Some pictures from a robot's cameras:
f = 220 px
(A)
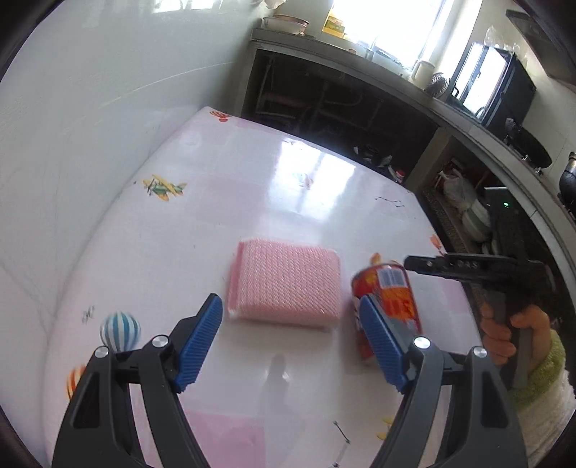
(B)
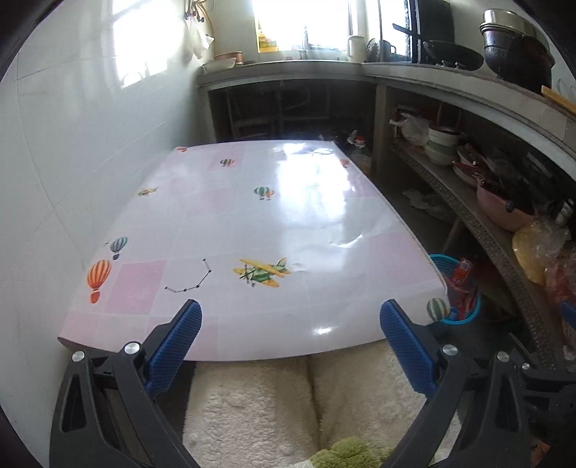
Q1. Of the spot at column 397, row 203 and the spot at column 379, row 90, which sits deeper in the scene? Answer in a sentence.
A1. Looking at the spot at column 397, row 203 and the spot at column 379, row 90, the one further back is the spot at column 397, row 203.

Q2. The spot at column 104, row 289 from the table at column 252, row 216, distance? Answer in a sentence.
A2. From the spot at column 104, row 289 to the table at column 252, row 216 it is 28 cm.

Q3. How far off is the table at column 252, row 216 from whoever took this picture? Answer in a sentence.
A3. In this image, the depth of the table at column 252, row 216 is roughly 36 cm.

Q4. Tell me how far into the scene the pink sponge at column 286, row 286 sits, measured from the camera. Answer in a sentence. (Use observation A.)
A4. The pink sponge at column 286, row 286 lies at roughly 19 cm from the camera.

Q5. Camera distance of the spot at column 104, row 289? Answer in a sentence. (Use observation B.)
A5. In camera coordinates, the spot at column 104, row 289 has a depth of 25 cm.

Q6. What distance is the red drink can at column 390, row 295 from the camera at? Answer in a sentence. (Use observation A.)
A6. The depth at the red drink can at column 390, row 295 is 18 cm.

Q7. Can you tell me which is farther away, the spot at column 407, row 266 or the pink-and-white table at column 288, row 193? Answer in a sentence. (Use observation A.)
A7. Checking the spot at column 407, row 266 against the pink-and-white table at column 288, row 193, the farther from the camera turns out to be the pink-and-white table at column 288, row 193.

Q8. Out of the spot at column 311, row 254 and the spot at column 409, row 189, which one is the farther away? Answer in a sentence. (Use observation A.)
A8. Of the pair the spot at column 311, row 254 and the spot at column 409, row 189, the one farther out is the spot at column 409, row 189.

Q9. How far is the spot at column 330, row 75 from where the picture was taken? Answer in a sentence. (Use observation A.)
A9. The photo places the spot at column 330, row 75 at a depth of 88 cm.

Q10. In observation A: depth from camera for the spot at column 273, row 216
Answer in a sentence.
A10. As far as I can tell, the spot at column 273, row 216 is 29 cm from the camera.

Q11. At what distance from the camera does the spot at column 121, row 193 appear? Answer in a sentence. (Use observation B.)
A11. The photo places the spot at column 121, row 193 at a depth of 46 cm.

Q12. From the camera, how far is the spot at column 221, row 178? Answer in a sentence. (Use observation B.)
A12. From where the picture was taken, the spot at column 221, row 178 is about 48 cm away.

